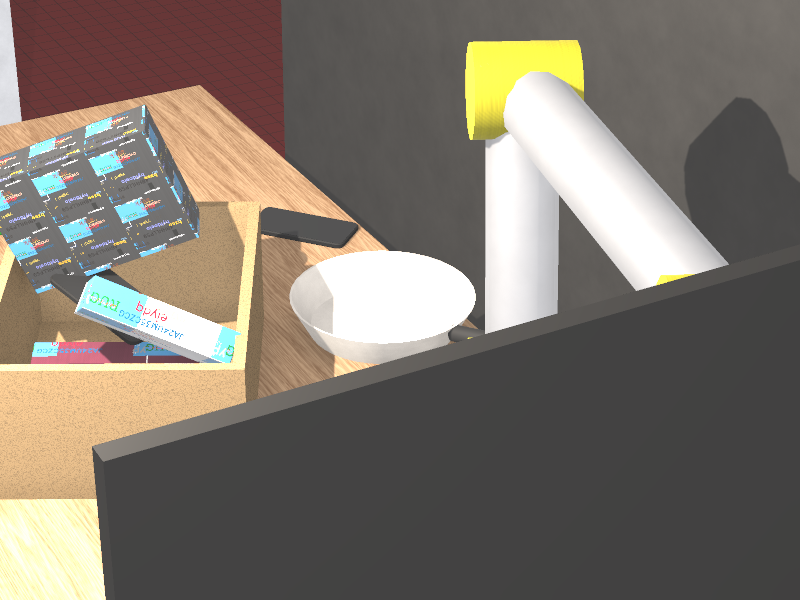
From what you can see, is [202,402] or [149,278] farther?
[149,278]

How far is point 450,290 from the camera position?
8.212ft

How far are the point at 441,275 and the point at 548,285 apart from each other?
51.7 cm

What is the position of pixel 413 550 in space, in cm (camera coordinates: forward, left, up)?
(138.9, -1.0, -18.3)

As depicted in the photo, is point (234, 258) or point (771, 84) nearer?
point (771, 84)

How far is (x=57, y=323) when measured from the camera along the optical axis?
2.460 meters

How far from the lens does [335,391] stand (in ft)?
4.229

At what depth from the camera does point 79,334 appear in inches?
95.91

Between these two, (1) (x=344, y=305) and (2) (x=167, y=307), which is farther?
(1) (x=344, y=305)

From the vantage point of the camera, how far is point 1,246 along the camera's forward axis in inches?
104.18

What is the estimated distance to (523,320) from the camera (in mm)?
2011

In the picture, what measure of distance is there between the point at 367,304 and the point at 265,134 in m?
2.537

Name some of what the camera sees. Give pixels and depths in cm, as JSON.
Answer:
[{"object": "phone", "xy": [306, 227], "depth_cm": 268.4}, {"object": "box", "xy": [156, 322], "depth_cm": 209.1}]

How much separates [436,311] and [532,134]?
0.641 meters

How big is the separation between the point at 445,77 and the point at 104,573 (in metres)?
1.541

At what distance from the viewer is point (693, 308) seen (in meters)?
1.421

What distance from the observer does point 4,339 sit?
7.215ft

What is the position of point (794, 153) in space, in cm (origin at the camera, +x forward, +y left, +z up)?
(205.3, -42.6, 15.8)
